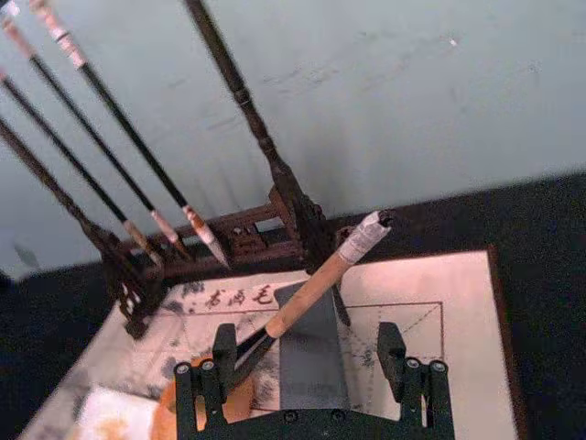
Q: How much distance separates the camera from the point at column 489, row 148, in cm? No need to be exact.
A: The depth is 35 cm.
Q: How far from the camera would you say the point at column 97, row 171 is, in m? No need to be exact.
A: The depth is 0.54 m.
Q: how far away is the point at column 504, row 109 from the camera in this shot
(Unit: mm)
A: Close to 326 mm.
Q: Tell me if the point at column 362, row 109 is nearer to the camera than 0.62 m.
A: yep
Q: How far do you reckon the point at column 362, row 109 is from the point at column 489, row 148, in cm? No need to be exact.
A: The distance is about 13 cm.
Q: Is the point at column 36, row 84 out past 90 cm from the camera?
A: nope
